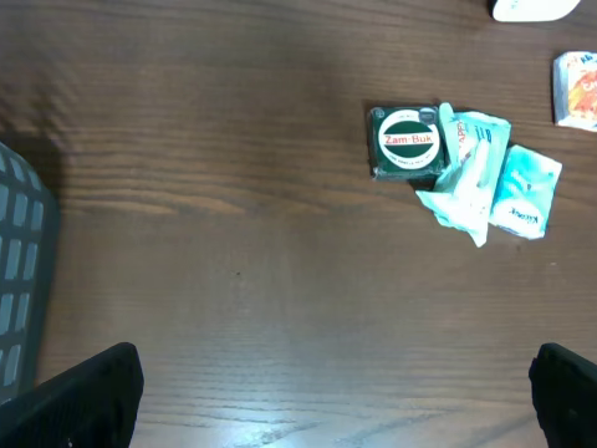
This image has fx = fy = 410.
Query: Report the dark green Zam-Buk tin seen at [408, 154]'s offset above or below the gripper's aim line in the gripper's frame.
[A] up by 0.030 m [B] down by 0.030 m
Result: B
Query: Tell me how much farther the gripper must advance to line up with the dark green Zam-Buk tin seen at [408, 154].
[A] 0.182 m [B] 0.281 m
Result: B
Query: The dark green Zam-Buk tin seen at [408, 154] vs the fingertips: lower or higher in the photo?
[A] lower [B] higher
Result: B
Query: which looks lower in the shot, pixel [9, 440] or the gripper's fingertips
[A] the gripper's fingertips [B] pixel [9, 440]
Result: B
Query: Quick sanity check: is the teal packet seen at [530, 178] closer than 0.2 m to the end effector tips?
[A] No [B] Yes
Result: A
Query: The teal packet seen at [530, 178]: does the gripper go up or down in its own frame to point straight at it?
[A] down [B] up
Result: A
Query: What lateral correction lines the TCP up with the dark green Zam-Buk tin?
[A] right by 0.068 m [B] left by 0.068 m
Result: A
